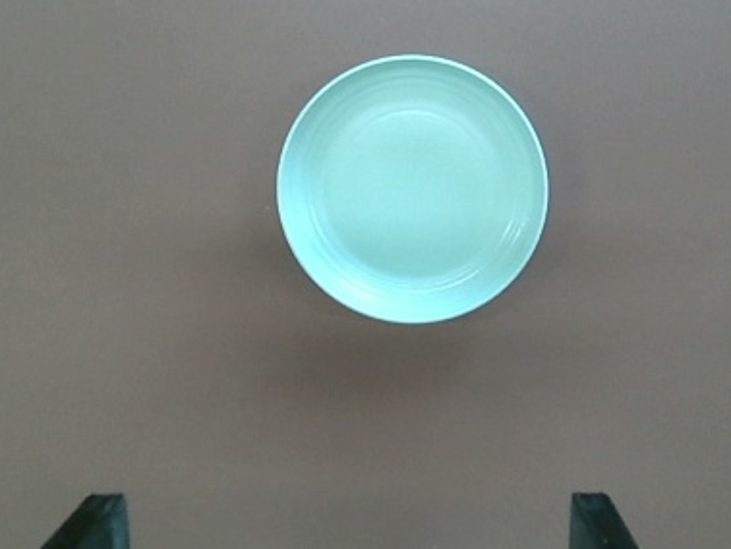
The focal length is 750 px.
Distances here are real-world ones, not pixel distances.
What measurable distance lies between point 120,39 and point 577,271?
1.269 feet

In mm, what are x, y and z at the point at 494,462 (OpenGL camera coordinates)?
(106, -154, -619)

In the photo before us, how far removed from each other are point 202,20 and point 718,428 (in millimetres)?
513

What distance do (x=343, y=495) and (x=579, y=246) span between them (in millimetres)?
283

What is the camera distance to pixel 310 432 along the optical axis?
0.625m

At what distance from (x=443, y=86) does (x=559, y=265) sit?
6.47 inches

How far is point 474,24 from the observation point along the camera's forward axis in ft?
1.744

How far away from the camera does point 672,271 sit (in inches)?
22.32

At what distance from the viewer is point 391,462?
626 millimetres

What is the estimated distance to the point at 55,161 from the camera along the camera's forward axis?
584mm

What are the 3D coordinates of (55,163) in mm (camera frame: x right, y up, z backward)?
(-240, 87, -584)

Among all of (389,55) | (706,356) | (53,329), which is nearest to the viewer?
(389,55)

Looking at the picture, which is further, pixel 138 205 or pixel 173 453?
pixel 173 453

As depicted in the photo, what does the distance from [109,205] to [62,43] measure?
0.126 metres

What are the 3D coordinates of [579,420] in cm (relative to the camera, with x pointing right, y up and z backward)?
(17.2, -11.7, -60.4)

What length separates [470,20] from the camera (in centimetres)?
53.1

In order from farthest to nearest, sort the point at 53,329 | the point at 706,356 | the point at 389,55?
1. the point at 53,329
2. the point at 706,356
3. the point at 389,55

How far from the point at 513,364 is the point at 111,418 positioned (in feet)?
1.093

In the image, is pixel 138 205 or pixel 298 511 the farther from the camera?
pixel 298 511

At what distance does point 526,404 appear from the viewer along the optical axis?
604 mm

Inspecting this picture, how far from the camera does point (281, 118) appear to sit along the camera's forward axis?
0.561 metres

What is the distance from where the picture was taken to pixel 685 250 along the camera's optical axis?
1.843 ft

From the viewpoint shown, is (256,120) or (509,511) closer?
(256,120)
